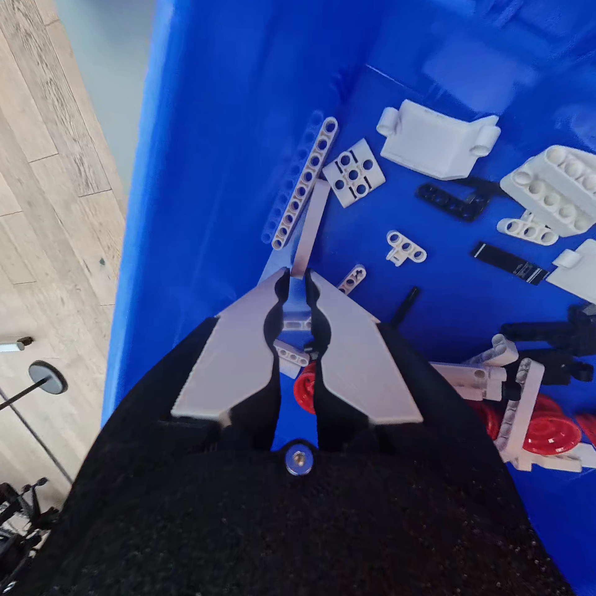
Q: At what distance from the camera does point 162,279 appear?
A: About 7.7 cm from the camera.
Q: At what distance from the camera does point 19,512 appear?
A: About 226.7 cm from the camera.
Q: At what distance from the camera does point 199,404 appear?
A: About 6.6 cm from the camera.
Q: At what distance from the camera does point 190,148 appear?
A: About 6.1 cm from the camera.
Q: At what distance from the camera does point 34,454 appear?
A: About 207.4 cm from the camera.
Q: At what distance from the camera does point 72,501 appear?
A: About 4.9 cm from the camera.
